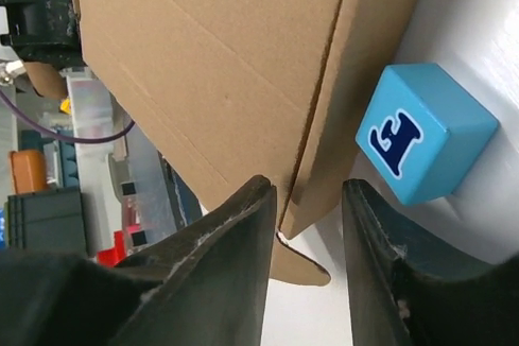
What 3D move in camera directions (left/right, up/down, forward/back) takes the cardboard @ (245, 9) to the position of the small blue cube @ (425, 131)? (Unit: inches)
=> right by 2.0 inches, then down by 1.6 inches, then back by 1.3 inches
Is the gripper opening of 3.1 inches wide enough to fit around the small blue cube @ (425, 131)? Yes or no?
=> yes
